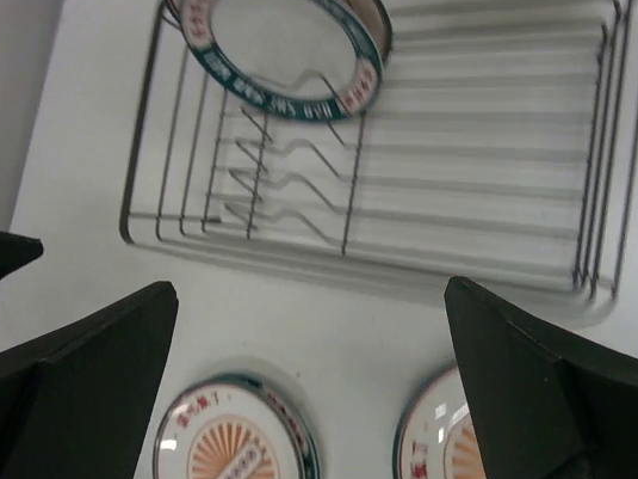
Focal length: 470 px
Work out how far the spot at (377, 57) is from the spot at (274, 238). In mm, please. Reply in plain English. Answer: distance from the spot at (377, 57) to the spot at (274, 238) is roughly 209 millimetres
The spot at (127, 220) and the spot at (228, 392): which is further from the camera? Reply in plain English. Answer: Comparing the spot at (127, 220) with the spot at (228, 392), the object at greater depth is the spot at (127, 220).
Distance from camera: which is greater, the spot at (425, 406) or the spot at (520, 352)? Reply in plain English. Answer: From the camera's viewpoint, the farther of the spot at (425, 406) and the spot at (520, 352) is the spot at (425, 406).
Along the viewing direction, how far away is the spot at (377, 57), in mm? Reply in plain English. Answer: The distance between the lens and the spot at (377, 57) is 373 millimetres.
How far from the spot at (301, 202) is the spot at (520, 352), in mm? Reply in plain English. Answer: Measured point to point, the spot at (520, 352) and the spot at (301, 202) are 398 millimetres apart.
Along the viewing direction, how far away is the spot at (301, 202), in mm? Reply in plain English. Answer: The spot at (301, 202) is at a depth of 482 millimetres.
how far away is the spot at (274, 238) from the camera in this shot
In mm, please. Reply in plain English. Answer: From the lens, the spot at (274, 238) is about 493 millimetres away.
